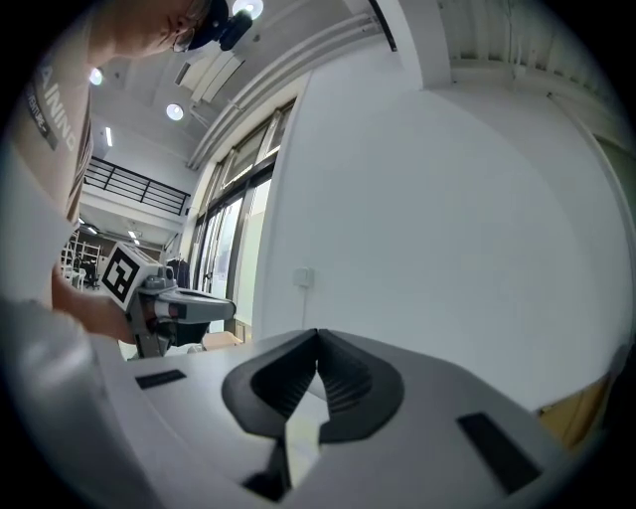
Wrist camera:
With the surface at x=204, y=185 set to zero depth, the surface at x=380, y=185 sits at -116.6 inches.
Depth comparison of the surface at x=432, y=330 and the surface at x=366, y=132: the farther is the surface at x=366, y=132.
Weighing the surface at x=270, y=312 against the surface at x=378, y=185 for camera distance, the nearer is the surface at x=378, y=185.
